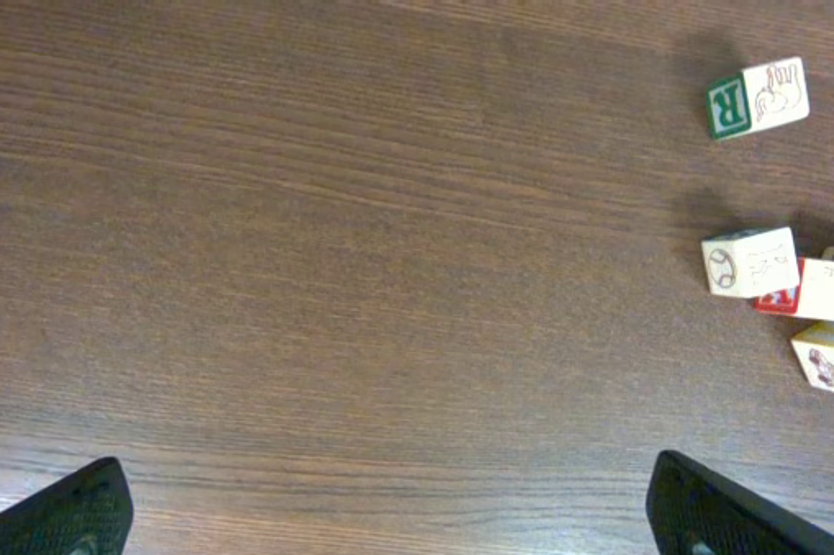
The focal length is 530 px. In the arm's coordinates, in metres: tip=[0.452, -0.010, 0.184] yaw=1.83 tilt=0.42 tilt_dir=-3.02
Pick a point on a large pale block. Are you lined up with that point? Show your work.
Large pale block: pixel (749, 256)
Going straight down, the gripper lands at: (368, 344)
Error right in the picture: about 0.191 m
Error up in the picture: about 0.050 m
Picture right, in the arm's axes = (cos(yaw), sin(yaw)) = (cos(1.83), sin(1.83)) = (-0.256, 0.967)
Picture up, in the arm's axes = (-sin(yaw), cos(yaw)) = (-0.967, -0.256)
Move = error right * picture right + error up * picture up = 0.191 * (-0.256, 0.967) + 0.050 * (-0.967, -0.256) = (-0.097, 0.172) m
Goal = tip + move = (0.452, -0.010) + (-0.097, 0.172) = (0.355, 0.162) m
Distance to move = sqrt((-0.097)^2 + 0.172^2) = 0.197 m
Lined up (within 0.02 m)? 0.197 >= 0.02, so no
